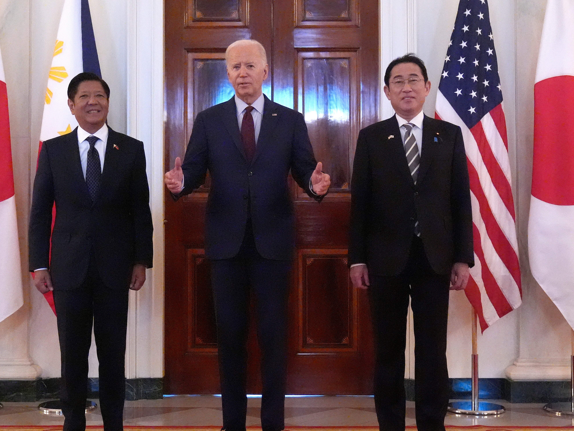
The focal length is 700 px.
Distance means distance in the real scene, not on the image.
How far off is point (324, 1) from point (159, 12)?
1122 mm

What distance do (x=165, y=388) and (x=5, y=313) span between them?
3.84ft

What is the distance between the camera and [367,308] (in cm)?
473

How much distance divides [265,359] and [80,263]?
907mm

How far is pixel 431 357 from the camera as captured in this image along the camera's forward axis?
301 centimetres

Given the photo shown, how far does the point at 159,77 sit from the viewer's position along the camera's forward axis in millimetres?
4534

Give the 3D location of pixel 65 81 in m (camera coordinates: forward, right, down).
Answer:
(4.22, -1.36, -0.82)

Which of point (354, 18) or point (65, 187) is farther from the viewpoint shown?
point (354, 18)

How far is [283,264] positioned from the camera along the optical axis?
10.1 feet

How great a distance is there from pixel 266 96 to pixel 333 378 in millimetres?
2036

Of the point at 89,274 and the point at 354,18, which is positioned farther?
the point at 354,18

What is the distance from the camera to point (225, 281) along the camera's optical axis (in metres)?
3.08

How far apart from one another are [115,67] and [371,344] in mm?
2515

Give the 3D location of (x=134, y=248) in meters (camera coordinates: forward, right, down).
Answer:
(3.16, -0.69, 0.15)

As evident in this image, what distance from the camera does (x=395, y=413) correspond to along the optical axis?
3.05 metres

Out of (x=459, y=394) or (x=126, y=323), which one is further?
(x=459, y=394)

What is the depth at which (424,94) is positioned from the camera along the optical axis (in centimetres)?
313

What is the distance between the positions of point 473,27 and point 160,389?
9.90 feet

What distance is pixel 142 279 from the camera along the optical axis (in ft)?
10.4

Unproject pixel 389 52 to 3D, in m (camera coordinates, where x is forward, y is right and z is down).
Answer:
(4.57, 0.67, -1.06)

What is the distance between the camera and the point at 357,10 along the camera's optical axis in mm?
4757
